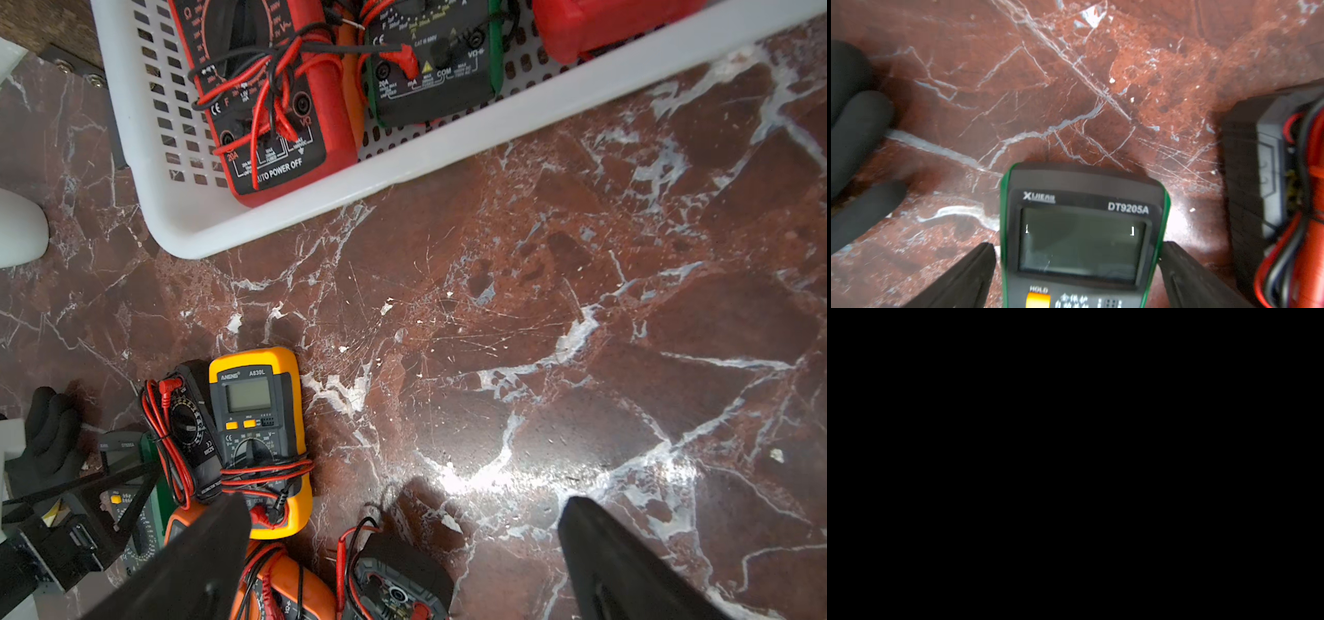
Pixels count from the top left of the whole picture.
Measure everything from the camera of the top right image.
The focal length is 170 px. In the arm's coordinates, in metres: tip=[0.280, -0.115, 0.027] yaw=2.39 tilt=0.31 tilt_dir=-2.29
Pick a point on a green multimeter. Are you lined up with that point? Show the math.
Green multimeter: pixel (1084, 186)
Going straight down, the gripper lands at: (1076, 250)
Error right in the image ≈ 0.004 m
Error up in the image ≈ 0.037 m
Image right, in the arm's axes = (cos(yaw), sin(yaw)) = (cos(2.39), sin(2.39)) = (-0.731, 0.683)
Image up, in the arm's axes = (-sin(yaw), cos(yaw)) = (-0.683, -0.731)
Move = error right × image right + error up × image up = 0.004 × (-0.731, 0.683) + 0.037 × (-0.683, -0.731) = (-0.028, -0.024) m
Goal = tip + move = (0.280, -0.115) + (-0.028, -0.024) = (0.252, -0.139) m
Distance to move = √((-0.028)² + (-0.024)²) = 0.037 m
Lined up (within 0.02 m)? 0.037 ≥ 0.02, so no
